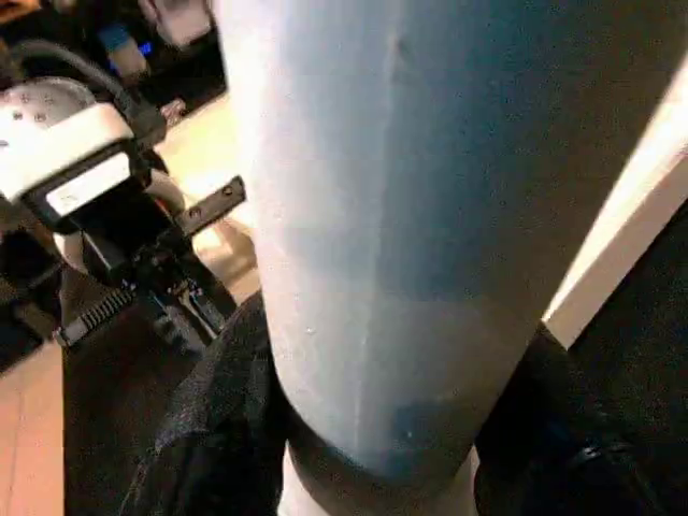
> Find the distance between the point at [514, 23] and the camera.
About 3 cm
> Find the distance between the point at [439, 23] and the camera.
About 3 cm
